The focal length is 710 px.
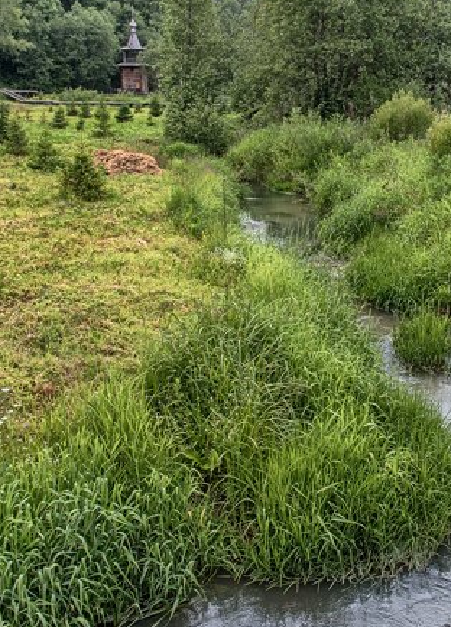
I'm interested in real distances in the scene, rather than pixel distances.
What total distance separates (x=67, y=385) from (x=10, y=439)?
1260 mm

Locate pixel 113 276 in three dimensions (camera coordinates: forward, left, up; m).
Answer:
(9.54, 1.48, 0.48)

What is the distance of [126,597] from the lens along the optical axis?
14.1ft

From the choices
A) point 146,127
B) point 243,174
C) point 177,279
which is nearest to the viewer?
point 177,279

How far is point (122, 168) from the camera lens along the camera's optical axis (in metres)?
18.2

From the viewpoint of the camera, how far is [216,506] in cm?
505

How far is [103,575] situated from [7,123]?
1930cm

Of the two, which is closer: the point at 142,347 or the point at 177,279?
the point at 142,347

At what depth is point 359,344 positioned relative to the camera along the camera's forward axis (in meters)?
7.49

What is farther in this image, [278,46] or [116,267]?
[278,46]

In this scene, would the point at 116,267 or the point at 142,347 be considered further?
the point at 116,267

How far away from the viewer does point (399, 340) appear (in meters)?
8.04

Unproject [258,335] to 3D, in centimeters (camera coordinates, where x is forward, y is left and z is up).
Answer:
(643, -30, -20)

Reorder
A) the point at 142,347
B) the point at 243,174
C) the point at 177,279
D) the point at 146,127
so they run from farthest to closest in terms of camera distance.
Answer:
the point at 146,127 → the point at 243,174 → the point at 177,279 → the point at 142,347

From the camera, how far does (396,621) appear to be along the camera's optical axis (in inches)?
166

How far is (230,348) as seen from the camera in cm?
617

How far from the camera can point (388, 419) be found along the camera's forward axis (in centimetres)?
582

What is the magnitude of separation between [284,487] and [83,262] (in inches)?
244

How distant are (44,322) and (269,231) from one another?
705cm

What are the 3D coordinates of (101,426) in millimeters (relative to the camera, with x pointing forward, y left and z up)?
(5126, 882, -814)

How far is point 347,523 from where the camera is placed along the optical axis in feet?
15.6

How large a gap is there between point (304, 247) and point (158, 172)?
7498mm

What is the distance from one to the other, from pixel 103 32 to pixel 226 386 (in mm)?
60592
